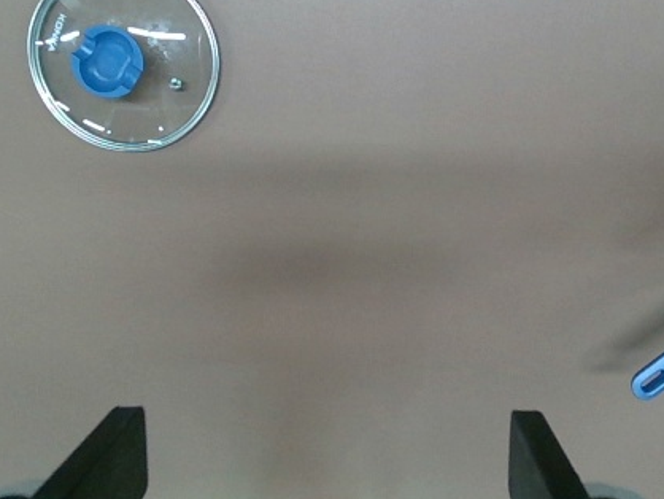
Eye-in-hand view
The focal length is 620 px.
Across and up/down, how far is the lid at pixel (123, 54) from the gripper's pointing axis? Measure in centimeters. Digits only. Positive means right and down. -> -20.0, -14.3
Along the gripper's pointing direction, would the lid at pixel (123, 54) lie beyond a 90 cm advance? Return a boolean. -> false
